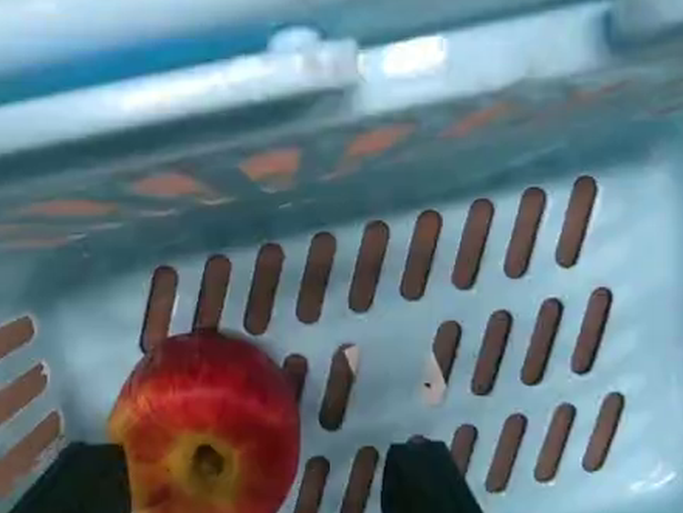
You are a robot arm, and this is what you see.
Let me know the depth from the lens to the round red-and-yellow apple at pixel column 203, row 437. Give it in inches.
about 7.4 inches
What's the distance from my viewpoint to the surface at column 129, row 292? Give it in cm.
about 23.7 centimetres
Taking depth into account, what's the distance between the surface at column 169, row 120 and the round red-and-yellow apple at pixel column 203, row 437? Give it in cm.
about 14.5 centimetres
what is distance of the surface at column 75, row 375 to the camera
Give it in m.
about 0.238 metres
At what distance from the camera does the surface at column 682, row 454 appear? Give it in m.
about 0.267 metres
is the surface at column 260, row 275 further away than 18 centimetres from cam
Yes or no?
yes
